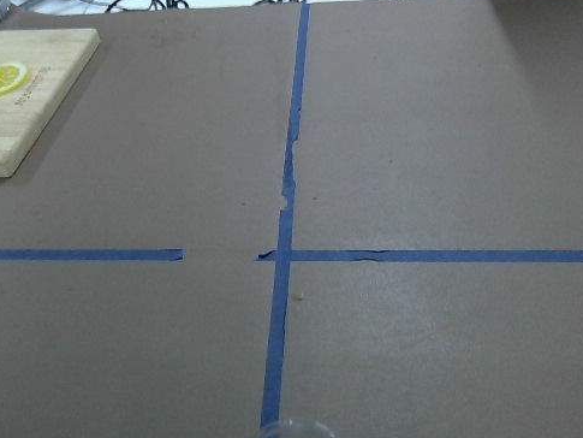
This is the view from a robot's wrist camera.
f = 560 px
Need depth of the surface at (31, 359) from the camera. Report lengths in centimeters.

From where the picture was taken, the surface at (31, 359) is about 33.8 centimeters away.

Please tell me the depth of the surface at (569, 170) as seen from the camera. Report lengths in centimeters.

Measured from the camera, the surface at (569, 170) is 43.6 centimeters away.

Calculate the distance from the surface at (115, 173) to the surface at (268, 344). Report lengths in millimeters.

The surface at (115, 173) and the surface at (268, 344) are 215 millimeters apart.

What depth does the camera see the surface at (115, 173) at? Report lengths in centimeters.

The surface at (115, 173) is at a depth of 46.1 centimeters.

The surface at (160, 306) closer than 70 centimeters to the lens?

yes

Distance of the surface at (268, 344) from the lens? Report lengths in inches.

From the lens, the surface at (268, 344) is about 13.3 inches away.

